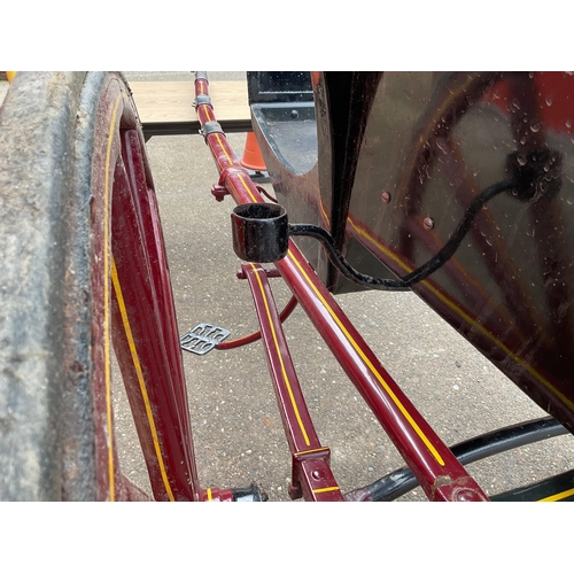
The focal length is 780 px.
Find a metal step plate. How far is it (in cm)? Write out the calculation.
Position in the image: (203, 338)
Edges: (181, 344), (227, 331)
Span in pixels = √((227 − 181)² + (344 − 331)²) = 48 px
Real span ≈ 10.8 cm
Depth = focal length × real span ÷ span in pixels = 780 × 10.8 ÷ 48 = 175.5 cm
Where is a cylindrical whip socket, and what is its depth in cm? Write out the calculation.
Position in the image: (260, 232)
Edges: (246, 203), (273, 261)
Span in pixels = √((273 − 246)² + (261 − 203)²) = 64 px
Real span ≈ 6.7 cm
Depth = focal length × real span ÷ span in pixels = 780 × 6.7 ÷ 64 = 81.7 cm
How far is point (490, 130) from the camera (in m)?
0.74
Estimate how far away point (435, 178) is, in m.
0.84
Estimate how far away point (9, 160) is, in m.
0.58
